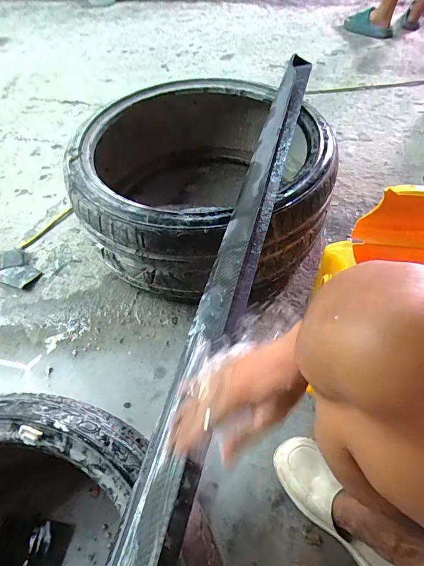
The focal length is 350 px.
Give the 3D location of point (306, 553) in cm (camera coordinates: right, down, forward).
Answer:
(15.0, 42.7, 55.9)

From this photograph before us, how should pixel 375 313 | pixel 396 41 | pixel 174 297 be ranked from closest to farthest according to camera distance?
pixel 375 313 < pixel 174 297 < pixel 396 41

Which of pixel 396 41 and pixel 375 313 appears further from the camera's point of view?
pixel 396 41

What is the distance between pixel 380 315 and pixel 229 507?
1.827 feet

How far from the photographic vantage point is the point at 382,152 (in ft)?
3.77

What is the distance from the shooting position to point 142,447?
1.499 ft

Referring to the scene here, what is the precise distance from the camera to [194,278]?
29.56 inches

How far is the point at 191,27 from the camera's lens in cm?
213.9

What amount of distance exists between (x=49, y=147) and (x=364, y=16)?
4.669 feet

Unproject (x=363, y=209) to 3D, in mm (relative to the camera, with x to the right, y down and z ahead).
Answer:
(427, -208, 998)

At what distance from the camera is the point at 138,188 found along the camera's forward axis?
1130mm

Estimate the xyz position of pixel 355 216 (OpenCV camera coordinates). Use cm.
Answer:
(40.4, -18.8, 99.4)

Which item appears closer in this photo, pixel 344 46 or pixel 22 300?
pixel 22 300

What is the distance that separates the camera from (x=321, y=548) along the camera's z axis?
0.56 meters

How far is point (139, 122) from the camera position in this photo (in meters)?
1.03

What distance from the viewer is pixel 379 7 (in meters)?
1.44

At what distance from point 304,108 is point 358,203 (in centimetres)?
30.9

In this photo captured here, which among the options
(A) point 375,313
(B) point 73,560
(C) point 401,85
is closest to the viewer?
(A) point 375,313

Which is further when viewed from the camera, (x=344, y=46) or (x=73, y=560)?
(x=344, y=46)

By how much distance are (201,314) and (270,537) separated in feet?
1.28

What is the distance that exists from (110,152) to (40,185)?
1.004 feet

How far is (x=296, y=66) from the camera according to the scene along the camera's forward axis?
0.91m

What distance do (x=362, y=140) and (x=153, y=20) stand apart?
1.85 metres
